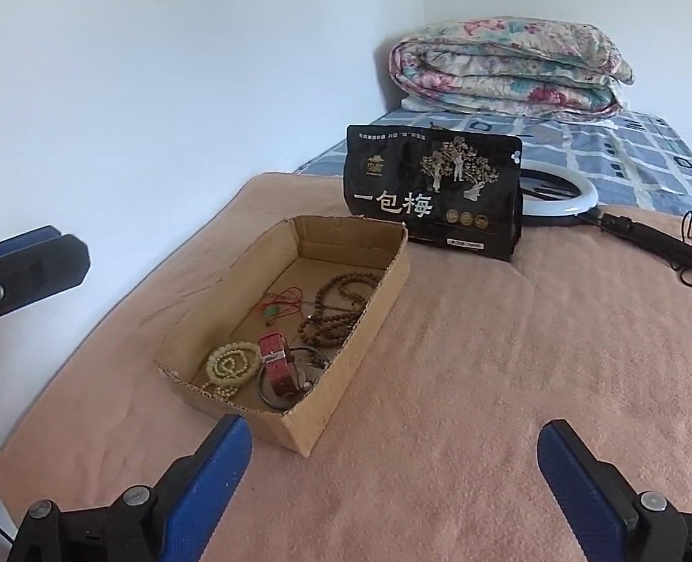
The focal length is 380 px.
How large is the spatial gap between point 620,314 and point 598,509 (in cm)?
36.0

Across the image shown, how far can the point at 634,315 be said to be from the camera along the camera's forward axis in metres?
0.325

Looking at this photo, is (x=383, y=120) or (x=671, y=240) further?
(x=383, y=120)

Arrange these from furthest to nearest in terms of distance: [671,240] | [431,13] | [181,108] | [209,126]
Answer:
[431,13]
[209,126]
[181,108]
[671,240]

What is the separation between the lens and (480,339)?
34.7 cm

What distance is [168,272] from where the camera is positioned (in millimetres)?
558

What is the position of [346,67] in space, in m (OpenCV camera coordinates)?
(-0.012, -0.601, 0.963)

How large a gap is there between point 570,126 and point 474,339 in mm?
929

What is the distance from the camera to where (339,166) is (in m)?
0.809

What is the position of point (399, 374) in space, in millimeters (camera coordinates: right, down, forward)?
(47, 83, 332)

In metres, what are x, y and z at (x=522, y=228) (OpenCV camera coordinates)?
(0.242, -0.076, 0.491)

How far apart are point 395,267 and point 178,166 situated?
44.8cm

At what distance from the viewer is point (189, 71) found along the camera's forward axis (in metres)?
0.562

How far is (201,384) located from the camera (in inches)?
14.06

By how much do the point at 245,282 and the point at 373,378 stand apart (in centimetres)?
19.1

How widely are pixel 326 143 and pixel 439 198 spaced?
0.594 meters

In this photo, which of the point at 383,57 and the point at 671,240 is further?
the point at 383,57

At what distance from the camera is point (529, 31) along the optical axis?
0.831 meters

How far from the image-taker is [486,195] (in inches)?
16.39

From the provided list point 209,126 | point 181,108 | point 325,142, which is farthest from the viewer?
point 325,142

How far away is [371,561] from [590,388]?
9.02 inches

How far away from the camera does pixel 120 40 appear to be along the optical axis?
1.392ft

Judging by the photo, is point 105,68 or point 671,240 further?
point 105,68
